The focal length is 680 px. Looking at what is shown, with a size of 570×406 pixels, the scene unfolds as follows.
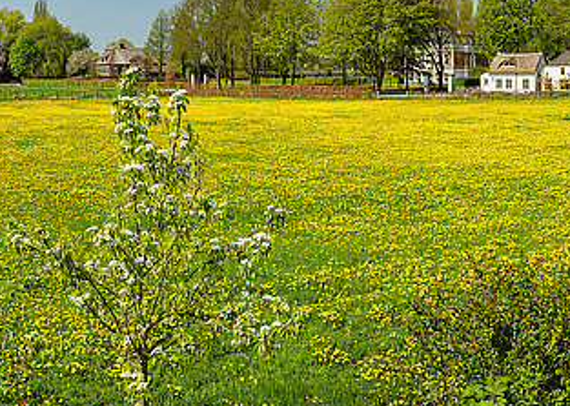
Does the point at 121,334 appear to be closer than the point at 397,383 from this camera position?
Yes

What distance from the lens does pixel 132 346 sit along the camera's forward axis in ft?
17.5

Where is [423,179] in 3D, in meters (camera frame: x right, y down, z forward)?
(4.98, -0.86, 24.12)

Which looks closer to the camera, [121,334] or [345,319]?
[121,334]

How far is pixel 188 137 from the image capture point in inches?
204

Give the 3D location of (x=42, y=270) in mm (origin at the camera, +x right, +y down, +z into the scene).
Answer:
(-1773, 483, 5178)

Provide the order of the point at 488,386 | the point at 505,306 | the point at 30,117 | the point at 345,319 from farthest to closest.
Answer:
the point at 30,117 → the point at 345,319 → the point at 505,306 → the point at 488,386

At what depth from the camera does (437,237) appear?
15672 mm

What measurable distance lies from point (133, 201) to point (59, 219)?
14.1m

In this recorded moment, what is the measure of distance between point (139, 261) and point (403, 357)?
3.63m

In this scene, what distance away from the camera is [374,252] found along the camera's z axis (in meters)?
15.0

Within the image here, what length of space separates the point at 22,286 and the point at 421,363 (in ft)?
11.4

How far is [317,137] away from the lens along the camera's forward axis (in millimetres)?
39052

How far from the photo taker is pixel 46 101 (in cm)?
7895

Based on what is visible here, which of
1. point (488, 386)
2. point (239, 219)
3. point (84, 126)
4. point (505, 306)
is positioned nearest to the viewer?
point (488, 386)

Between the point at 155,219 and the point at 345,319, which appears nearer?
the point at 155,219

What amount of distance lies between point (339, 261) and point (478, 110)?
4798cm

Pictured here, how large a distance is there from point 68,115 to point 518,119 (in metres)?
35.9

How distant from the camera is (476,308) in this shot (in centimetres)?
594

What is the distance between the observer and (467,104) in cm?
6664

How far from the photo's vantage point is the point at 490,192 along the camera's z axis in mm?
21179

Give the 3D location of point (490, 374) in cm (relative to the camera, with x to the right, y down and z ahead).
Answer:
(157, 130, 522)

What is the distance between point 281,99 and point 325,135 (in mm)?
38897
